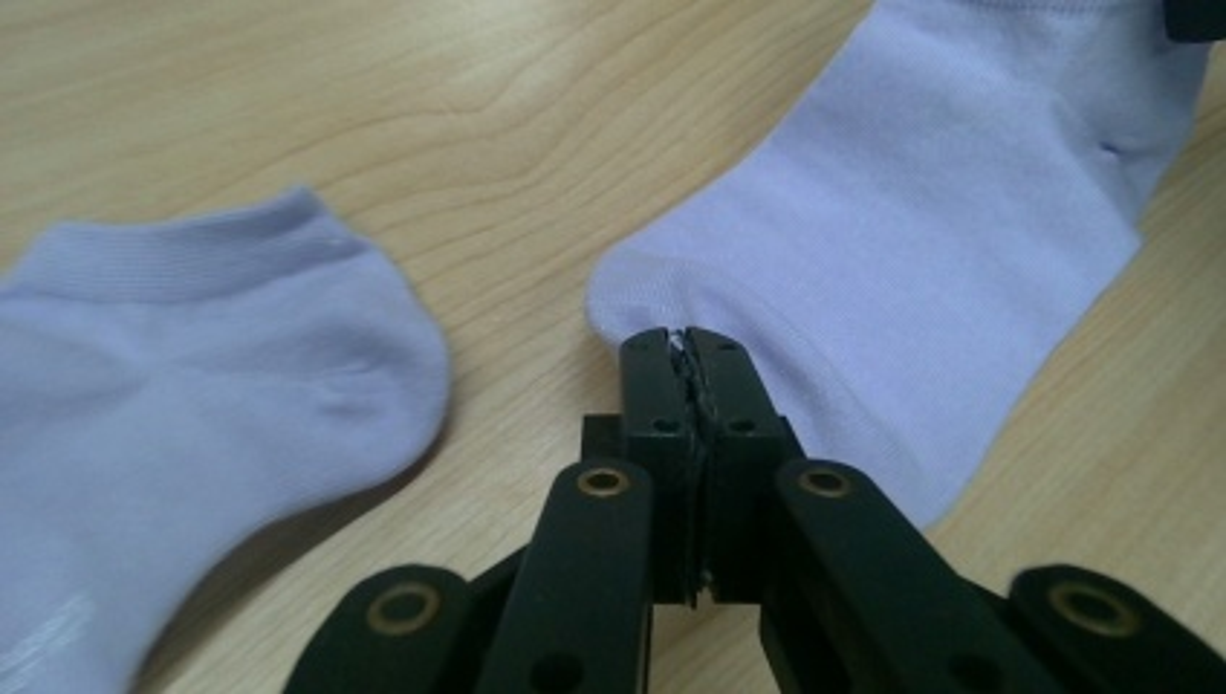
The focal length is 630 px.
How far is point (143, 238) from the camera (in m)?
0.130
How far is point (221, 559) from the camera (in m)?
0.107
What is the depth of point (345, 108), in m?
0.164
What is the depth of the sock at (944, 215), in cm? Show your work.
Real span ≈ 8.2 cm
Opposite edges: (797, 108), (1080, 315)
Span in pixels = √((1080 − 797)² + (315 − 108)²) = 351 px
Distance = focal length × real span / span in pixels = 630 × 8.2 / 351 = 14.7 cm
